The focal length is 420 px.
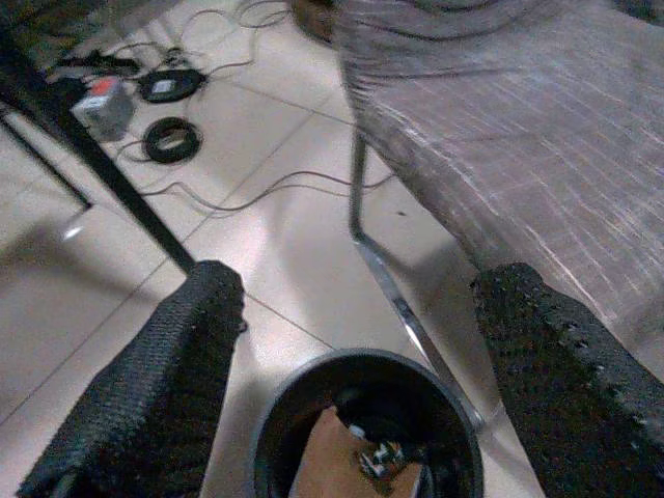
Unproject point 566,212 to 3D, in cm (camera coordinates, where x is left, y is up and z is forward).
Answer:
(-20.4, 2.8, 36.3)

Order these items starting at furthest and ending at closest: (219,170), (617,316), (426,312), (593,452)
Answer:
(219,170), (426,312), (617,316), (593,452)

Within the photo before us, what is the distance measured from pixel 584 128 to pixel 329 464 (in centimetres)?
52.2

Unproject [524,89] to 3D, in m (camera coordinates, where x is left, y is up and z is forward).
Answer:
(-0.216, 0.174, 0.471)

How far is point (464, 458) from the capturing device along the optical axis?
446 millimetres

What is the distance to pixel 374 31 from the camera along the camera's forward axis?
1.605 feet

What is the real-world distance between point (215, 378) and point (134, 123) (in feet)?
4.271

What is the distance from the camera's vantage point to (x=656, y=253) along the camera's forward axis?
33.2cm

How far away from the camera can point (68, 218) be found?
101.6 centimetres

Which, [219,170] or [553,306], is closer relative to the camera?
[553,306]

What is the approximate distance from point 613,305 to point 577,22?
0.409m

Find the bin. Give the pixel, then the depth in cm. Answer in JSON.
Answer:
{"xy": [369, 425], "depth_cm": 61.8}

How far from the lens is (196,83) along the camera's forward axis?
123.9cm

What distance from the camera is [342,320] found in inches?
30.85

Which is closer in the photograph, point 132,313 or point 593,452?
point 593,452

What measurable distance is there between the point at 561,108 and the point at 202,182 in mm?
812

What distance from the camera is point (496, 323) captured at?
0.300ft

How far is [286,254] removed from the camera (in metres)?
0.878
